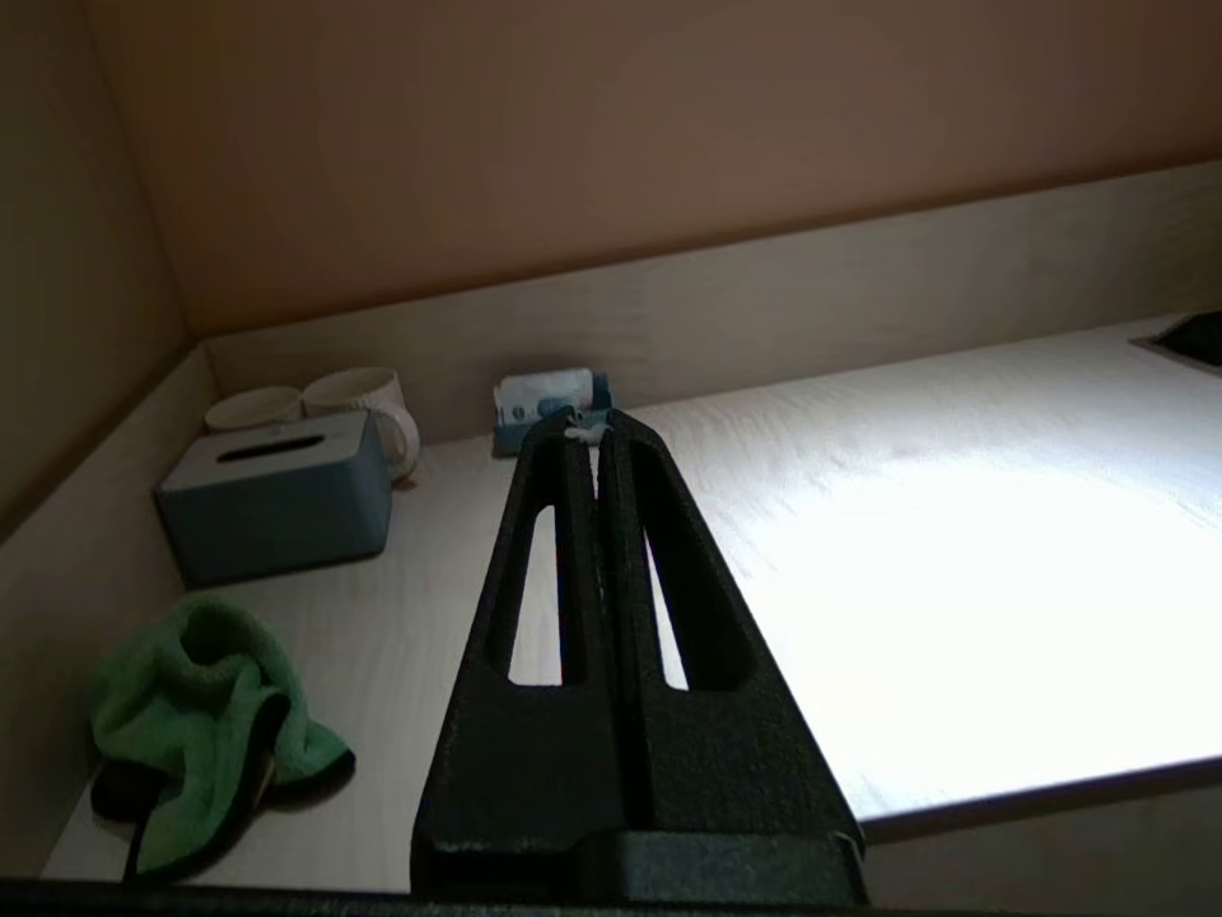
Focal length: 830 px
At which pixel can you see the cloth, and how far away, in inches? (200, 712), 17.9 in
Can you see the tissue box? (yes/no) yes
